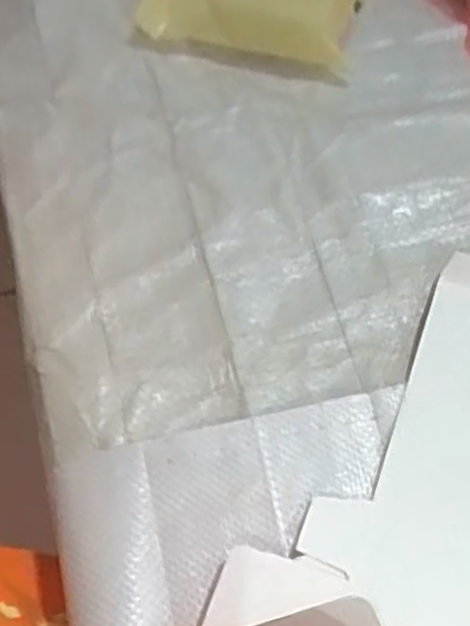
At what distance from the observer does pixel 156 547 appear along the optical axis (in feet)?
1.217

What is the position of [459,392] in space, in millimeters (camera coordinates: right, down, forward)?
(110, 39, 384)

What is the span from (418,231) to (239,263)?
99 mm

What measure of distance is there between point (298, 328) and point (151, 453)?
3.94 inches

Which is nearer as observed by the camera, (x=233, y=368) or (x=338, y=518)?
(x=338, y=518)

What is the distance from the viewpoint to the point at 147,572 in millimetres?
364

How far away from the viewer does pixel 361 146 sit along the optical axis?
1.528ft

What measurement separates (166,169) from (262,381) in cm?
14.2

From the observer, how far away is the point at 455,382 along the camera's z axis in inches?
15.20

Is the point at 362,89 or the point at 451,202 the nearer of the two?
the point at 451,202

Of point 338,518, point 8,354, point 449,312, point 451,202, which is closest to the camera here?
point 338,518

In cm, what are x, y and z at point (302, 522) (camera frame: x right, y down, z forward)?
(3.1, 9.8, 36.2)

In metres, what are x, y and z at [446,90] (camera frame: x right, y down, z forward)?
(0.125, -0.128, 0.483)

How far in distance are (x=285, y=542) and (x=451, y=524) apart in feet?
0.257

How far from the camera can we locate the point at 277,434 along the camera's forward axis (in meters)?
0.388

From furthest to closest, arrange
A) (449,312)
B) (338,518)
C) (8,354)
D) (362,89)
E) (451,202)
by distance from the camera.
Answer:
1. (8,354)
2. (362,89)
3. (451,202)
4. (449,312)
5. (338,518)

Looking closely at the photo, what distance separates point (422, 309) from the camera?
0.418 meters

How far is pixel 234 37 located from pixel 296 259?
14.9 centimetres

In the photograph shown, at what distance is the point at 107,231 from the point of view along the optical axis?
18.04 inches

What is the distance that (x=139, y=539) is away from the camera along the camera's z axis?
1.223ft

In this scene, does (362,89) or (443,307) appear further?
(362,89)

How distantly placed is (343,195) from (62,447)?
0.203 m

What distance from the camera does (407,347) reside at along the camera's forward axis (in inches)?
15.94
